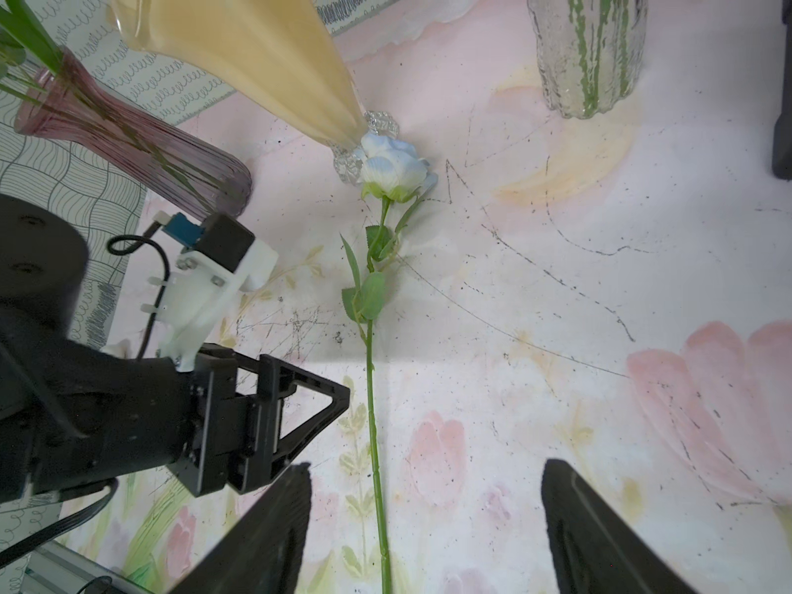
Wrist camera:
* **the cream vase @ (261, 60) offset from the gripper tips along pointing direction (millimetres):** 237
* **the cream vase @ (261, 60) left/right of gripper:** left
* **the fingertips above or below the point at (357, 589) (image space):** above
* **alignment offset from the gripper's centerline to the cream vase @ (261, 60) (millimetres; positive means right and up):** [-127, 121]
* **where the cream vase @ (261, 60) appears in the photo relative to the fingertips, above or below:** above
